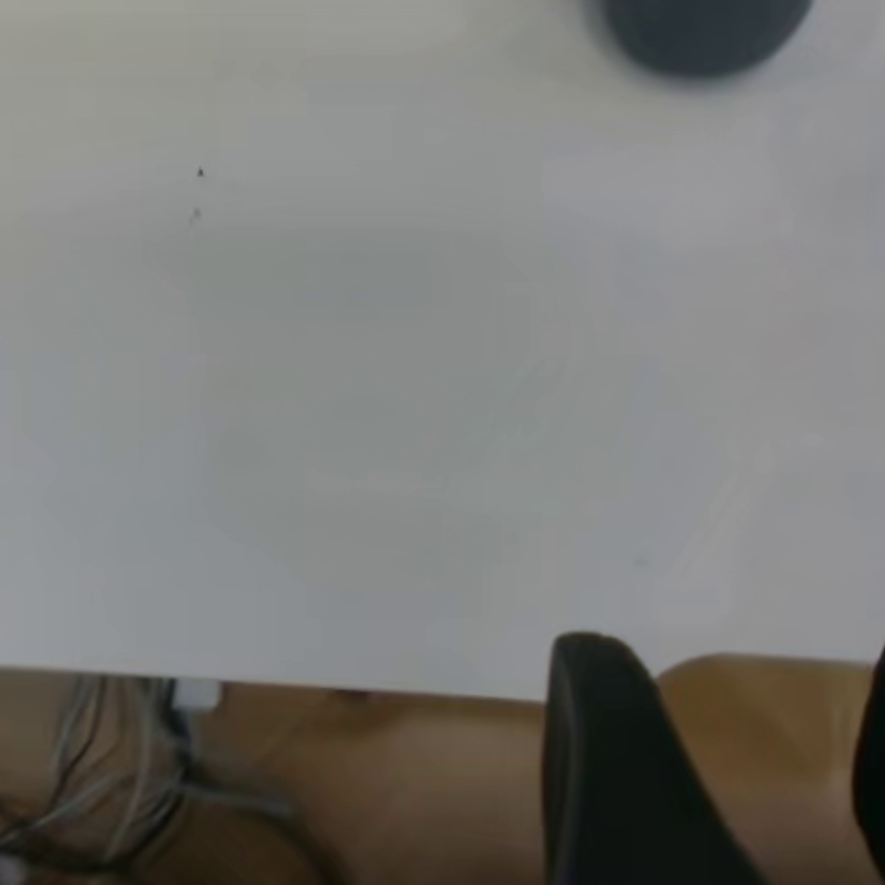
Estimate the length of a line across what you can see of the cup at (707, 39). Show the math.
True size ≈ 7.9 cm
Opposite edges: (614, 39), (788, 39)
Apparent size = 788 - 614 = 174 px
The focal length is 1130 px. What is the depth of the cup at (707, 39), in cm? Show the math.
Distance = focal length * true size / apparent size = 1130 * 7.9 / 174 = 51.3 cm
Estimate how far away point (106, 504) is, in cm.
50.4
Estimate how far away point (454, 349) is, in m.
0.511
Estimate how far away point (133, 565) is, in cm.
49.7
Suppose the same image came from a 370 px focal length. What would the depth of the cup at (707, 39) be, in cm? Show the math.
Distance = focal length * true size / apparent size = 370 * 7.9 / 174 = 16.8 cm
